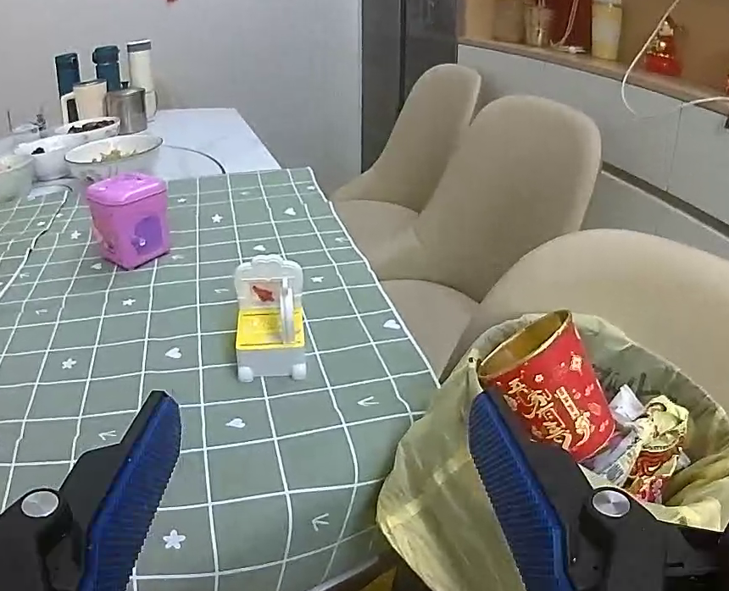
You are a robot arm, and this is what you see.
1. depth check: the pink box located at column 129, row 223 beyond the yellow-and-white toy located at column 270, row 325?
yes
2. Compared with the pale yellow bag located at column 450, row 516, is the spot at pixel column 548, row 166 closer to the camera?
no
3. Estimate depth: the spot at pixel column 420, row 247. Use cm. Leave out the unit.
121.6
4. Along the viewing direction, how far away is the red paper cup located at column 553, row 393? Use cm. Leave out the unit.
29.6
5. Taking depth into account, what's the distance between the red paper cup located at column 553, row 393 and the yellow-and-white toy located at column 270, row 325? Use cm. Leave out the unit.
23.3
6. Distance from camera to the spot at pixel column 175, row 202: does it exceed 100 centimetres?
no
